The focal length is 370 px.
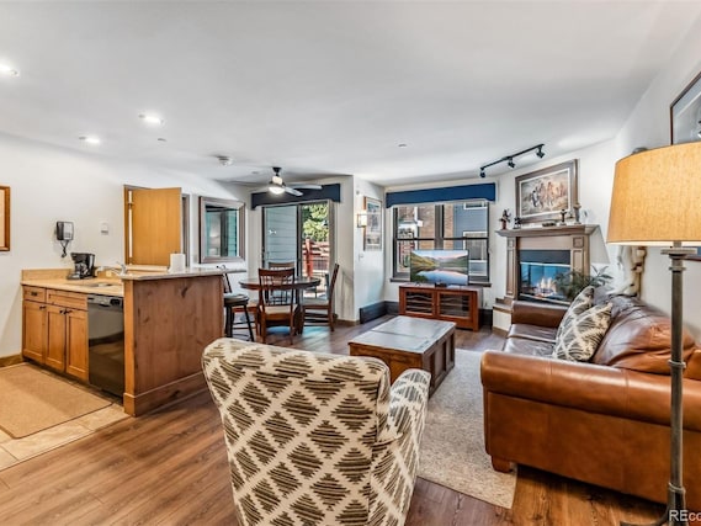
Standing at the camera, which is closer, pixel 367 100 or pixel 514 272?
pixel 367 100

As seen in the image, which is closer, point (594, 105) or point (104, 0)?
point (104, 0)

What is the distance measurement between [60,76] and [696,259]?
4.02 metres

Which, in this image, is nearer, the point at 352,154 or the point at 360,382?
the point at 360,382

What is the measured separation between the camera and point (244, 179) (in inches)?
236

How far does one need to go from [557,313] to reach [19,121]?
207 inches

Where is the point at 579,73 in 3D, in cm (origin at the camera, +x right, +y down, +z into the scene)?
(157, -130, 248)

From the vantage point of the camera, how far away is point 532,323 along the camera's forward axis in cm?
353

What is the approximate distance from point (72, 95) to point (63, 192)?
5.96 ft

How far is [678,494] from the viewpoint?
1392 millimetres

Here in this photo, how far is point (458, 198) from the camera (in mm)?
6001

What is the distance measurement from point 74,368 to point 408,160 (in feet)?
13.9

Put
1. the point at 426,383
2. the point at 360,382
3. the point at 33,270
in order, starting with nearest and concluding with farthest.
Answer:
the point at 360,382
the point at 426,383
the point at 33,270

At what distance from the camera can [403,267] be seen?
22.2 ft

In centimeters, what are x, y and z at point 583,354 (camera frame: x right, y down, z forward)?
(137, 54, 213)

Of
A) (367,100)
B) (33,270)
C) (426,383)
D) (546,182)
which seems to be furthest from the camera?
(546,182)

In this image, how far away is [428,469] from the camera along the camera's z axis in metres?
2.07

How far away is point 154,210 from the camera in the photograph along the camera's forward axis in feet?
14.0

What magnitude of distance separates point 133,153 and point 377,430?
463cm

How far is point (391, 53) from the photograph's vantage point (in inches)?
88.5

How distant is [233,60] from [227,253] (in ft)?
14.2

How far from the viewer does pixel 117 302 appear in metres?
2.83

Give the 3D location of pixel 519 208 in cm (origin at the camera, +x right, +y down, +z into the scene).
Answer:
(242, -78, 522)
